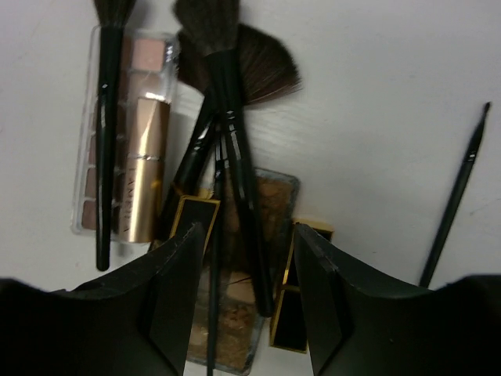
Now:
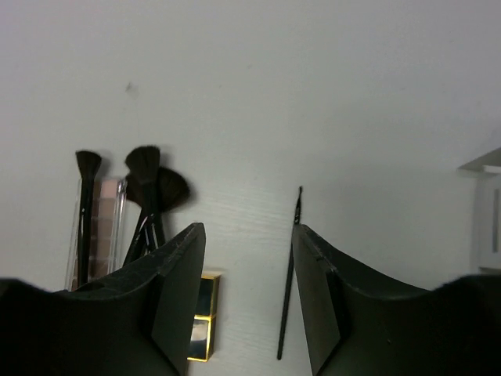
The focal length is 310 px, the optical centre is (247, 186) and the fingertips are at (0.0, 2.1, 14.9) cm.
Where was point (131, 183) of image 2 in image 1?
[186, 50]
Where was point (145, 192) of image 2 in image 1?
[212, 69]
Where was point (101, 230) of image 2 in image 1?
[134, 126]
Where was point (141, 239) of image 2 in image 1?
[205, 149]
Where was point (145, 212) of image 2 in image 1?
[213, 104]
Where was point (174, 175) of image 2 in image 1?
[268, 41]
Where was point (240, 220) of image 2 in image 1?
[376, 140]
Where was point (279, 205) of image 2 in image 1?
[446, 126]
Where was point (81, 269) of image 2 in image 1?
[102, 187]
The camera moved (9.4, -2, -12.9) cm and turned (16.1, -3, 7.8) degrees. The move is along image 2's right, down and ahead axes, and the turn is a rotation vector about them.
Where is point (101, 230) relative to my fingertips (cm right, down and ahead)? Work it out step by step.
In image 1: (134, 126)
Lens distortion: small
With the camera's turn undone = (134, 126) rotated by (-16.1, 3, -7.8) degrees = (152, 228)
Shift in x = 152 − 101 = 51 px
Pixels from centre = 152 − 247 = -95 px
Depth = (focal length × move right − pixels from centre × move ahead) ÷ shift = (310 × 9.4 − (-95) × (-12.9)) ÷ 51 = (2914 − 1225.5) ÷ 51 = 1688.5 ÷ 51 = 33.1 cm
Right of the camera ≈ -15.8 cm
Down from the camera ≈ 4.7 cm
From the fingertips = (right, down, depth) − fingertips = (-15.8, 4.7, 33.1) − (0.0, 2.1, 14.9) = (-15.8, 2.6, 18.2) cm
Is that point where the fingertips would close? no
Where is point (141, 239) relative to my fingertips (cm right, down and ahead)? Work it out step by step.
In image 1: (205, 149)
Lens distortion: small
With the camera's turn undone = (205, 149) rotated by (-16.1, 3, -7.8) degrees = (223, 241)
Shift in x = 223 − 141 = 82 px
Pixels from centre = 223 − 247 = -24 px
Depth = (focal length × move right − pixels from centre × move ahead) ÷ shift = (310 × 9.4 − (-24) × (-12.9)) ÷ 82 = (2914 − 309.6) ÷ 82 = 2604.4 ÷ 82 = 31.8 cm
Right of the camera ≈ -11.0 cm
Down from the camera ≈ 5.4 cm
From the fingertips = (right, down, depth) − fingertips = (-11.0, 5.4, 31.8) − (0.0, 2.1, 14.9) = (-11.0, 3.3, 16.9) cm
Is that point where the fingertips would close? no
